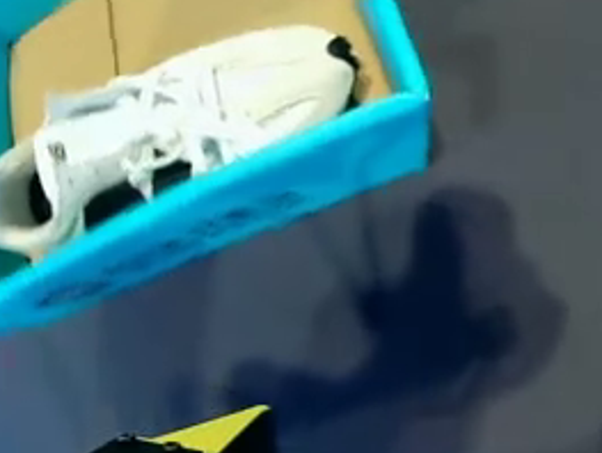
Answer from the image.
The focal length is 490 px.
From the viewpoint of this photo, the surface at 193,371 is 36.3 centimetres away.
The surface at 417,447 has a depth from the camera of 31.6 centimetres.
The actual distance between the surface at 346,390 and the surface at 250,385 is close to 7.3 centimetres.
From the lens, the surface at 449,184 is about 31.9 centimetres away.
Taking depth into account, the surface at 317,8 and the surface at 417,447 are 33.5 centimetres apart.
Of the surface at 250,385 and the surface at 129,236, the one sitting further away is the surface at 250,385.
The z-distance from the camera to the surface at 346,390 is 33.1 centimetres.
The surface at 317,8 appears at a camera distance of 34.7 centimetres.
